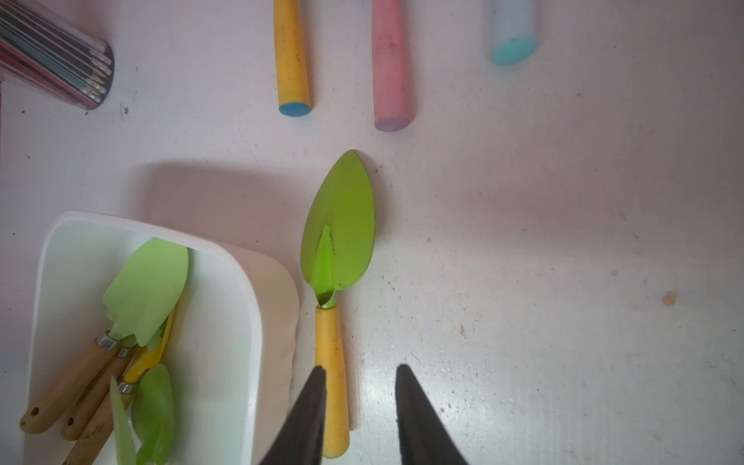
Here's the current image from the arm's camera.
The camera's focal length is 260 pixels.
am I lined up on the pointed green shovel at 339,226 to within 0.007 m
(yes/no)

no

